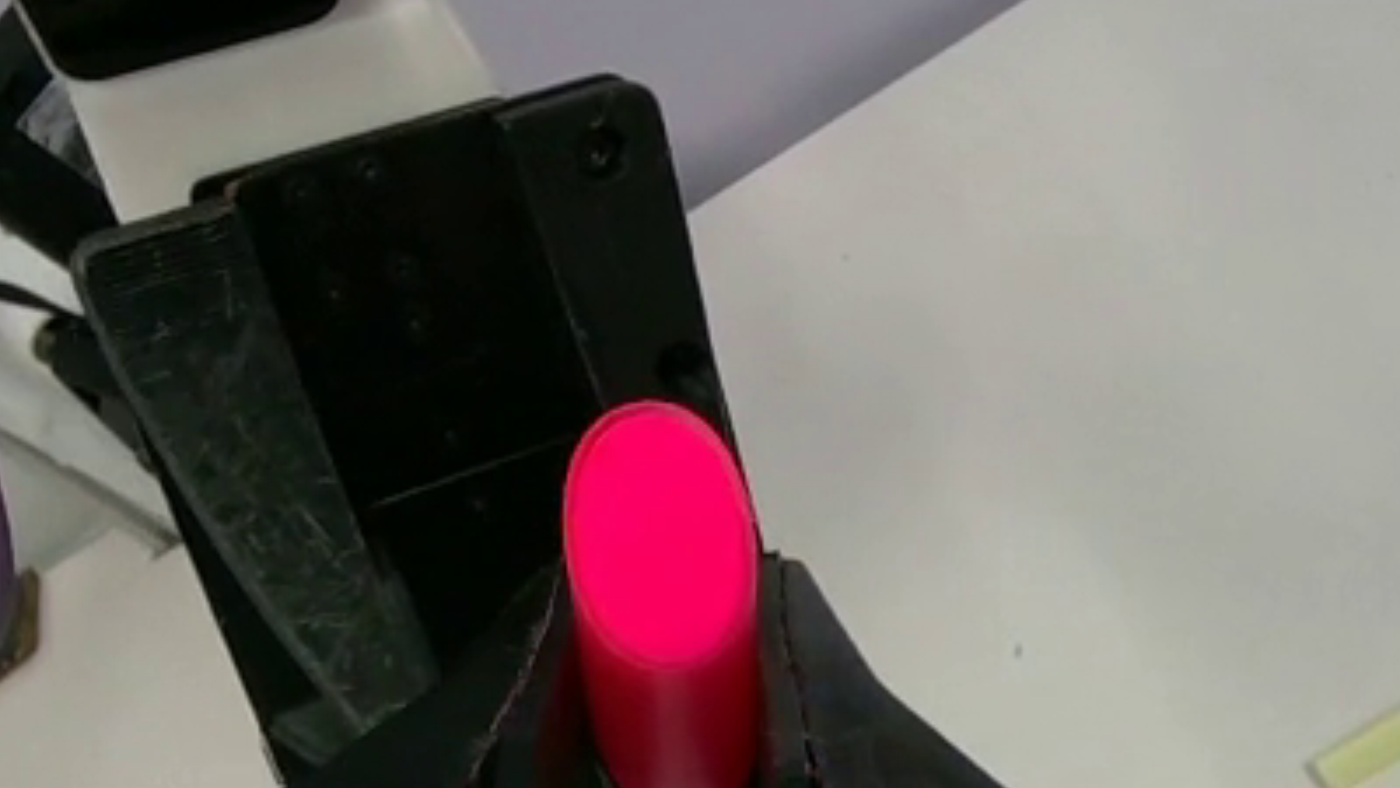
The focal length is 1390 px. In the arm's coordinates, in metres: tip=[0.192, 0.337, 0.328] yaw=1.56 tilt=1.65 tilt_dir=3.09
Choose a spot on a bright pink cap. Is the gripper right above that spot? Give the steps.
Bright pink cap: pixel (663, 558)
Spot straight below the gripper: below the picture
Error right in the picture ≈ 0.012 m
Error up in the picture ≈ -0.017 m (as if seen from straight overhead; perspective puts the point's pixel above the landing spot)
Picture right, in the arm's axes = (cos(yaw), sin(yaw)) = (cos(1.56), sin(1.56)) = (0.011, 1.000)
Picture up, in the arm's axes = (-sin(yaw), cos(yaw)) = (-1.000, 0.011)
Move = error right × picture right + error up × picture up = 0.012 × (0.011, 1.000) + (-0.017) × (-1.000, 0.011) = (0.017, 0.012) m
Goal = tip + move = (0.192, 0.337) + (0.017, 0.012) = (0.209, 0.349) m
Length of the move = √(0.017² + 0.012²) = 0.021 m
Lined up (within 0.02 m)? 0.021 ≥ 0.02, so no
